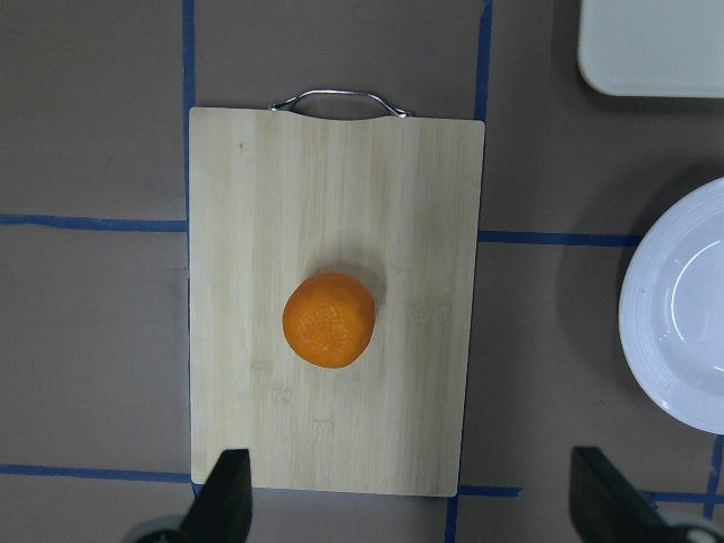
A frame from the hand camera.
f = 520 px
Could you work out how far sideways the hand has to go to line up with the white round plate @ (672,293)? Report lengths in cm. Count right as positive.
24.9
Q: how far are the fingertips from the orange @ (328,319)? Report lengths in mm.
229
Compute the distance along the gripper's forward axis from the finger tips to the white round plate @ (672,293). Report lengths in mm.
286
